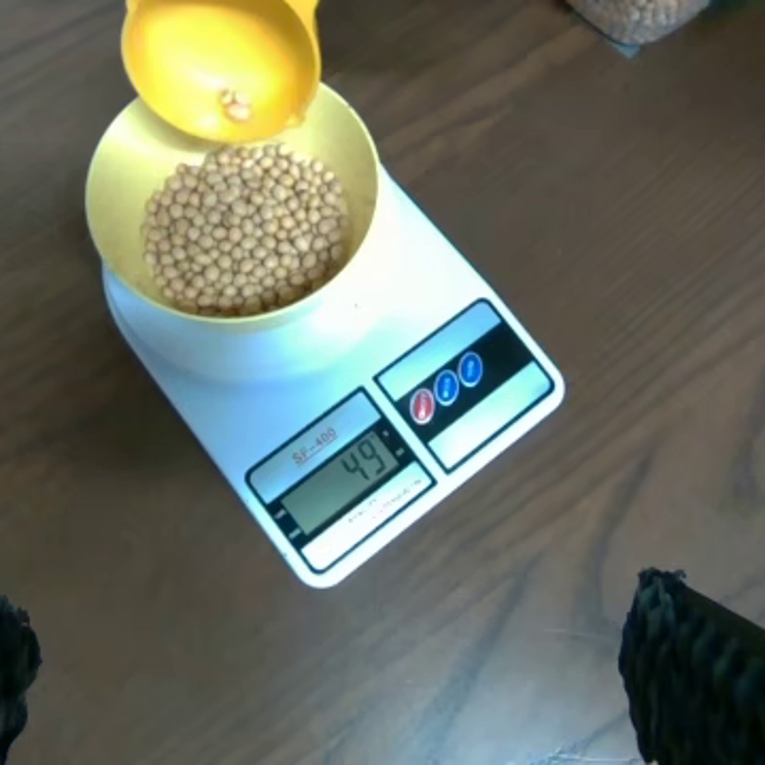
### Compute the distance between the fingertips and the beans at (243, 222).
239 millimetres

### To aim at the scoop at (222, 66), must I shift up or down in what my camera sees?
up

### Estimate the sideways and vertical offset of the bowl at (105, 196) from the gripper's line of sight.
92 millimetres to the left, 16 millimetres up

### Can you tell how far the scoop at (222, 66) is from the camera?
249 millimetres

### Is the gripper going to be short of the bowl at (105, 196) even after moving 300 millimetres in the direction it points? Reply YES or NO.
NO

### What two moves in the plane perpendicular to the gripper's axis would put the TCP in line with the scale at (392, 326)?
30 millimetres to the right, 46 millimetres down

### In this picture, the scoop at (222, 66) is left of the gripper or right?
left

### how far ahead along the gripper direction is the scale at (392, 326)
231 millimetres

